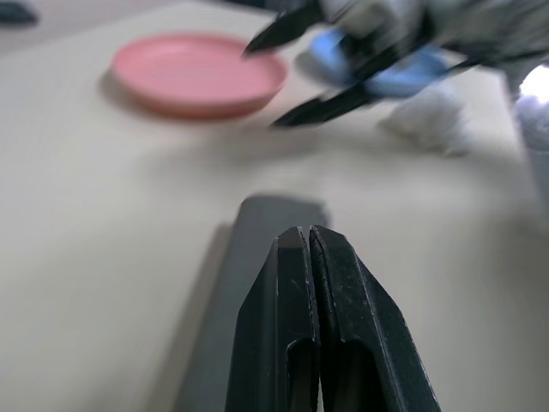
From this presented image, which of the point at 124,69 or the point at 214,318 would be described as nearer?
the point at 214,318

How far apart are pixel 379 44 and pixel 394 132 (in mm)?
114

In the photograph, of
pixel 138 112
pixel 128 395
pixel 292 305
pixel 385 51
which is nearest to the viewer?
pixel 292 305

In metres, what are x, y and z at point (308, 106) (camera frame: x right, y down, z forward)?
(0.025, -0.076, 0.255)

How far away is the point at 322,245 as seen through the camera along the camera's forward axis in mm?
77

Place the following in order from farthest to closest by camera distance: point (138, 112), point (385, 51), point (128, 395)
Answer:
1. point (138, 112)
2. point (385, 51)
3. point (128, 395)

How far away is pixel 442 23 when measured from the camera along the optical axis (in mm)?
253

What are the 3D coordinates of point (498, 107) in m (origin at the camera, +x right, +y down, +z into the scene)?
(0.283, -0.125, 0.424)

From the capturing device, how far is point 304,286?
0.217 ft

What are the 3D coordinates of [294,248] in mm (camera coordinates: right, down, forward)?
(5, 9, 78)

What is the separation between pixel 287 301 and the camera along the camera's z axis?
2.46 inches

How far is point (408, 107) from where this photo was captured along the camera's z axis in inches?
13.23

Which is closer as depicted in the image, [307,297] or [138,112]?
[307,297]

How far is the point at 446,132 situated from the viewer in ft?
1.068

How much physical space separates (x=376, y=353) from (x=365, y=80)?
24.6 cm

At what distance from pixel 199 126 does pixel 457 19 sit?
22.2cm

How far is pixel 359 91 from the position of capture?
0.257 metres

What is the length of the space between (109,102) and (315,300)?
12.77 inches

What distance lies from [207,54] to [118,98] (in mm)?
143

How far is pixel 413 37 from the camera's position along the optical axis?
251 mm

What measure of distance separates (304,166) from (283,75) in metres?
0.145

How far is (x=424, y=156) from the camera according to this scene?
0.315 meters

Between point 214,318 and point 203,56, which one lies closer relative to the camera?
point 214,318
